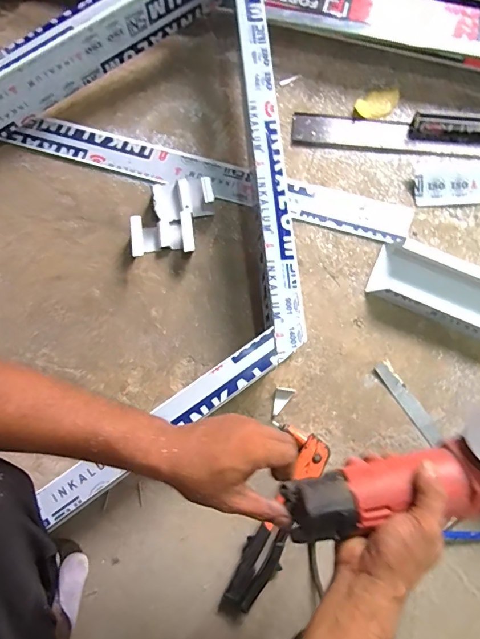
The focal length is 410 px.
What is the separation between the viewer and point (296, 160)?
795mm

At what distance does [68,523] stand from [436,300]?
0.678m

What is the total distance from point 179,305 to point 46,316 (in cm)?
22.1

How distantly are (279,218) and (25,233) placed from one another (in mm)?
453

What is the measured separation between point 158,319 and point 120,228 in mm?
184

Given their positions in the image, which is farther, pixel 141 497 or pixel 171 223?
pixel 171 223

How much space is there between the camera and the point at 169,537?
60.0 cm

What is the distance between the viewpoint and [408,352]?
2.270ft

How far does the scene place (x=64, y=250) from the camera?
2.389 ft

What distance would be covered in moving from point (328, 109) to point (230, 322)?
0.499 metres

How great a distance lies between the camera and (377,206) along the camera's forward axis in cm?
76.7

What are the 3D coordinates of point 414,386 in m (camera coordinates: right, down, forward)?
(0.284, 0.110, 0.670)

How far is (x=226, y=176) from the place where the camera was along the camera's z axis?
772mm

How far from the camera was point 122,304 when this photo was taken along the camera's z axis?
0.699m

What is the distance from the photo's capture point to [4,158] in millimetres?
773

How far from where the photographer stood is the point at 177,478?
0.366m

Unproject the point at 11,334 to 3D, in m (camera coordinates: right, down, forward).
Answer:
(-0.379, 0.025, 0.682)

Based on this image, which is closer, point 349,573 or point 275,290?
point 349,573

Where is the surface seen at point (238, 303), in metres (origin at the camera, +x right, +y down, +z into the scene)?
(-0.003, -0.028, 0.707)

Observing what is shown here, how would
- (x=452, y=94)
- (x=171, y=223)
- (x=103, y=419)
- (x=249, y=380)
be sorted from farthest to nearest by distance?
(x=452, y=94)
(x=171, y=223)
(x=249, y=380)
(x=103, y=419)

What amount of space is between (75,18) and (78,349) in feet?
1.814

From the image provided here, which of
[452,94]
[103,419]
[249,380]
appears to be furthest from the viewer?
[452,94]

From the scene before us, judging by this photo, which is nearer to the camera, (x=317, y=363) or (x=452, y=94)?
(x=317, y=363)
